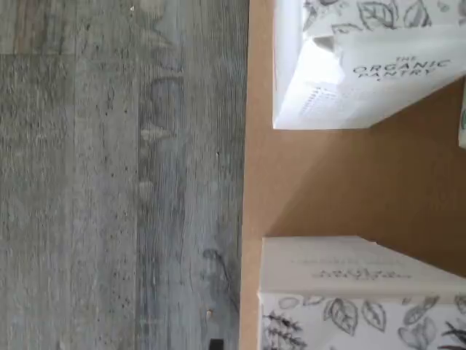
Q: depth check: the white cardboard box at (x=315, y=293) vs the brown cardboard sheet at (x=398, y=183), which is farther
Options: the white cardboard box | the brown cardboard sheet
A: the brown cardboard sheet
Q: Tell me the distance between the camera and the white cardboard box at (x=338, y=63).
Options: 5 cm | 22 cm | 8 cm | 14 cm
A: 14 cm
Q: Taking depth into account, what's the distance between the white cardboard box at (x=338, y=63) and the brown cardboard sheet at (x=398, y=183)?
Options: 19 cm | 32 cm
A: 19 cm
